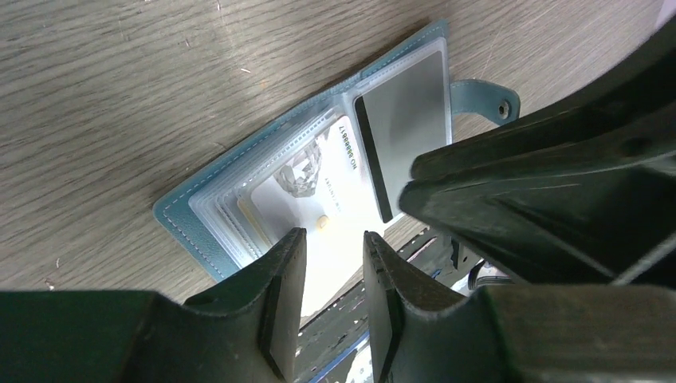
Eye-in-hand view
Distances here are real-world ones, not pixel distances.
Please give distance of the spot at column 522, row 83 from the spot at column 72, row 104. Tell me briefly.
Close to 27.5 cm.

What's the distance from my viewpoint to the spot at column 72, row 104? Tell me briefly.
The depth is 9.7 cm.

What is the Euclidean distance between the spot at column 457, row 53 and the spot at column 616, row 168? Tell me briefly.
Best guess: 11.5 cm.

What distance is there between the spot at column 237, row 290 and the spot at column 295, row 333? Tell me briefly.
Close to 4.7 cm.

Which is closest to the camera between the spot at column 237, row 290 and the spot at column 457, row 53? Tell me briefly.
Looks like the spot at column 237, row 290.

Note to self: check how much farther the spot at column 522, row 83 is from the camera than the spot at column 295, row 333. Tell me briefly.
About 13.9 cm.

